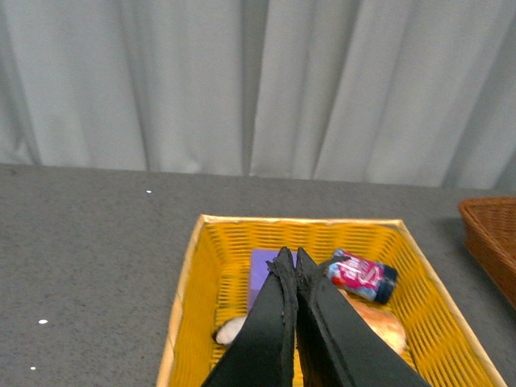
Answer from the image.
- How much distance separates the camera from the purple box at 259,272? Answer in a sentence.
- That's 34.9 cm.
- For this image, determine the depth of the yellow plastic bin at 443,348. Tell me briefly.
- Roughly 32.1 cm from the viewpoint.
